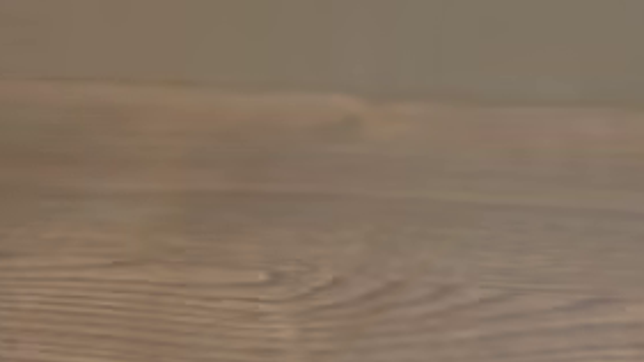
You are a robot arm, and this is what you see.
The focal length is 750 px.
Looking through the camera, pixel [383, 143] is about 53.7cm away.
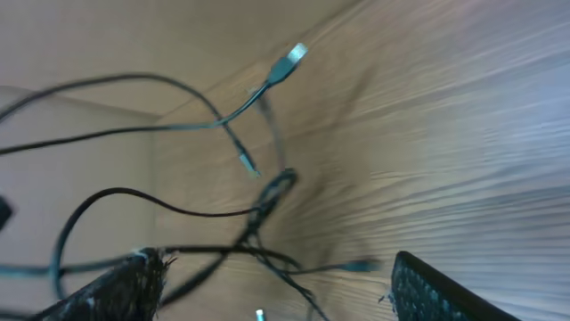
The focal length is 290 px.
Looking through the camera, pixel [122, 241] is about 78.2cm away.
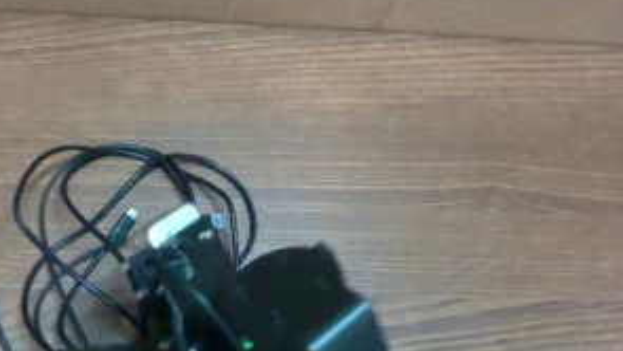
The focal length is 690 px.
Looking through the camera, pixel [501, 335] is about 59.3cm away.
